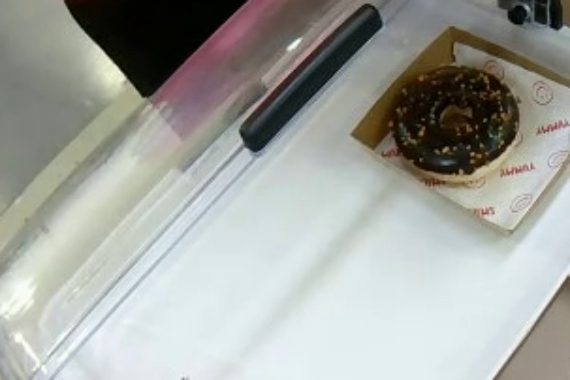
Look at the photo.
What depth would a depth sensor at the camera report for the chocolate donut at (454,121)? It's roughly 0.49 meters from the lens.
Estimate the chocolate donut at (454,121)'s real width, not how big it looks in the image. Roughly 0.09 meters.
